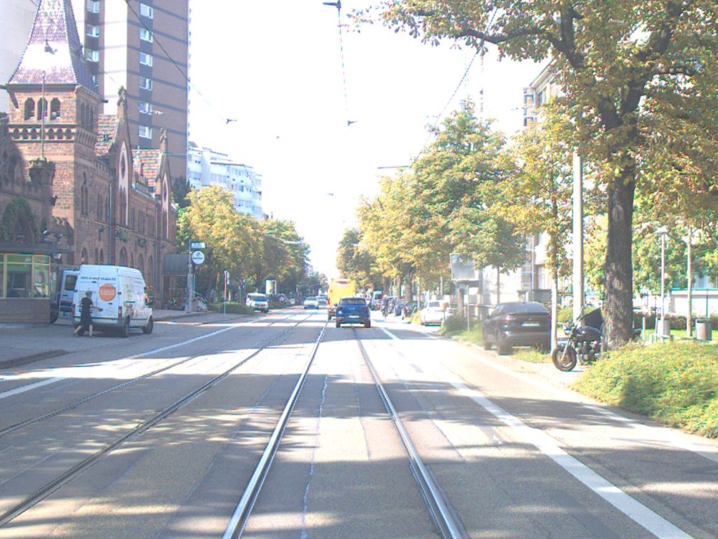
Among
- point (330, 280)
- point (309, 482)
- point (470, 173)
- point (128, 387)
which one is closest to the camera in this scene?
point (309, 482)

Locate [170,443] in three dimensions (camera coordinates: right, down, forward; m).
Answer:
(-1.89, 1.66, 10.94)

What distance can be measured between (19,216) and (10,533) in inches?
1874

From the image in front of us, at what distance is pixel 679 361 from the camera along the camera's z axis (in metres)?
16.9

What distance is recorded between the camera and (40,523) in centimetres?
704

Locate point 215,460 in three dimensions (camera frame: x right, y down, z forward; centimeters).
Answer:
(-132, 167, 1002)

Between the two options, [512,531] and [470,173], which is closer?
[512,531]

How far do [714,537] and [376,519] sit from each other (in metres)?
2.22

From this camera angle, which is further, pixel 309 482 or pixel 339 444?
pixel 339 444

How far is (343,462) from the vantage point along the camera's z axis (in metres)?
10.0

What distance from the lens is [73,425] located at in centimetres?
1249

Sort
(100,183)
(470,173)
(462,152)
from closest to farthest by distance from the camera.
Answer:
(470,173), (462,152), (100,183)

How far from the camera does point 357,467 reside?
976cm

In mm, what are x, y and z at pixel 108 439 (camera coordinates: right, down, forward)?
(-2596, 1677, 11296)

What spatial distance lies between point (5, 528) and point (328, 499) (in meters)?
2.35

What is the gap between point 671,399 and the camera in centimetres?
1566

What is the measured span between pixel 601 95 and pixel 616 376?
17.3ft

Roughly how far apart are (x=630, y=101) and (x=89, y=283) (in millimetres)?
24908

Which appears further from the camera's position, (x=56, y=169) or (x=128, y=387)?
(x=56, y=169)

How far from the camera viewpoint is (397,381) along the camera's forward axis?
64.4ft

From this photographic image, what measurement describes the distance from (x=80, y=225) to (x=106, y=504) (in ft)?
178

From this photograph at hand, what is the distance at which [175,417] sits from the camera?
530 inches

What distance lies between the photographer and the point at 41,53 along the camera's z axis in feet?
198
